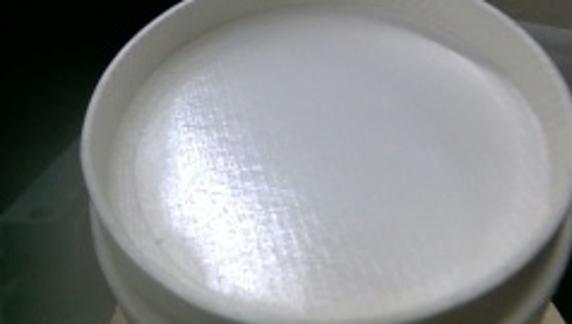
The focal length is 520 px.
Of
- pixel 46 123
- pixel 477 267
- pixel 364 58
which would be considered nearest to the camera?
pixel 477 267

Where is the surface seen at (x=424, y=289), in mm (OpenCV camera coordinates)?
(16, 15, 62)

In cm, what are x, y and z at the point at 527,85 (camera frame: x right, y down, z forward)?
(3.5, -1.1, 7.6)

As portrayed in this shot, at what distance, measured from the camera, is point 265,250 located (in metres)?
0.067

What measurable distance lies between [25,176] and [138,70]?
932 millimetres

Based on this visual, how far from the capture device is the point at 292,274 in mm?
65

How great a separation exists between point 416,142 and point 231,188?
1.06 inches

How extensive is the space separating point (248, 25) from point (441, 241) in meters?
0.049

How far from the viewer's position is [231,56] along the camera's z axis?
8.6 cm

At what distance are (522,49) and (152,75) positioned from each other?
58 millimetres

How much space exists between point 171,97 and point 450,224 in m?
0.046

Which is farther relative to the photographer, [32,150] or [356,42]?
[32,150]

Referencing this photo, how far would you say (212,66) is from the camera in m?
0.085

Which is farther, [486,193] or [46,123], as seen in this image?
[46,123]

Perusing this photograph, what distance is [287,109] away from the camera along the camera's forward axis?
0.079 m

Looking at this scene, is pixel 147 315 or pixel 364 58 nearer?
pixel 147 315

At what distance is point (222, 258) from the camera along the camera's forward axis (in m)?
0.067

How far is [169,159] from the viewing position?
7.6cm

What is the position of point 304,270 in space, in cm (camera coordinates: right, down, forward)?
(0.2, 1.3, 6.5)

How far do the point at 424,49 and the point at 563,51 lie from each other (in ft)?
6.890

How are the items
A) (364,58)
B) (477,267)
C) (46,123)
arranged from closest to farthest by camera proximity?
1. (477,267)
2. (364,58)
3. (46,123)

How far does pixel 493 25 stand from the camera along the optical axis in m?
0.079

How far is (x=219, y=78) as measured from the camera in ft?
0.276
